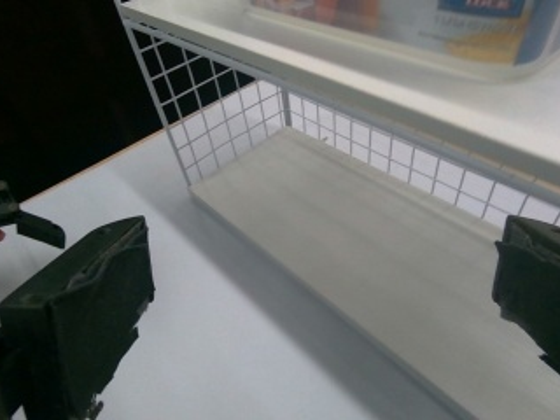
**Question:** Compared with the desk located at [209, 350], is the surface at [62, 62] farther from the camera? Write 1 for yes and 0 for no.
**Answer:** 1

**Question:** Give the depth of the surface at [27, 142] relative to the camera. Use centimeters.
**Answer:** ~112.8 cm

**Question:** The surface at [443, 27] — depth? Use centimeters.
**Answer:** ~14.5 cm

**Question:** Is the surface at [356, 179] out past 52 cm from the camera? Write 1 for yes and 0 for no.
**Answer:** 0

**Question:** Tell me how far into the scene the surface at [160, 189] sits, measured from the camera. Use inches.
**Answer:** ~17.7 in

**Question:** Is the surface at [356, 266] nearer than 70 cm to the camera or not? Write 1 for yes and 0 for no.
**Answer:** 1

